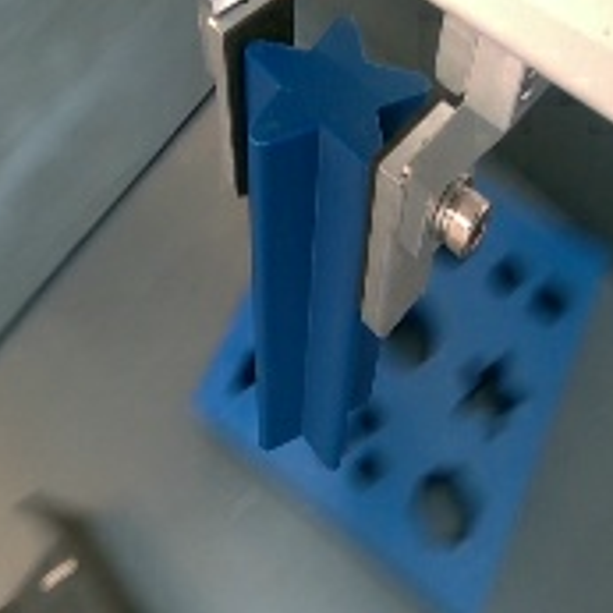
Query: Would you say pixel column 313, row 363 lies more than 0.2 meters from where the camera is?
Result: No
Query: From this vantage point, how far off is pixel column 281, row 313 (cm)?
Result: Looks like 14.6 centimeters.
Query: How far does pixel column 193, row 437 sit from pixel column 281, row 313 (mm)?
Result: I get 334 millimeters.
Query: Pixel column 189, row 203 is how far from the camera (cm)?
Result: Close to 52.6 centimeters.
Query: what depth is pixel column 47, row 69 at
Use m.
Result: About 0.492 meters.
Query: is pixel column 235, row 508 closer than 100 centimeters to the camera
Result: Yes
